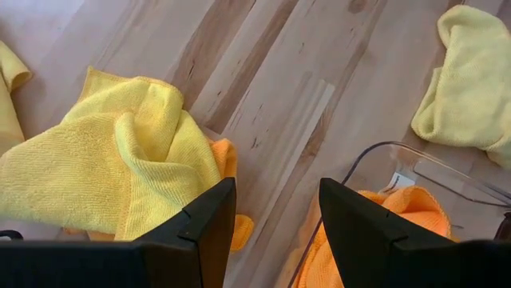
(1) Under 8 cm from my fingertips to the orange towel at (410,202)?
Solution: no
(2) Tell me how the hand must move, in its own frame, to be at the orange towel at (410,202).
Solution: 11.8 cm to the right, then 6.2 cm down, then 8.9 cm forward
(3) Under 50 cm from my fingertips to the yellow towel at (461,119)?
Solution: yes
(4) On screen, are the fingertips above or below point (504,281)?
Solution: above
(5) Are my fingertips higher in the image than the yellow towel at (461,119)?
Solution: no
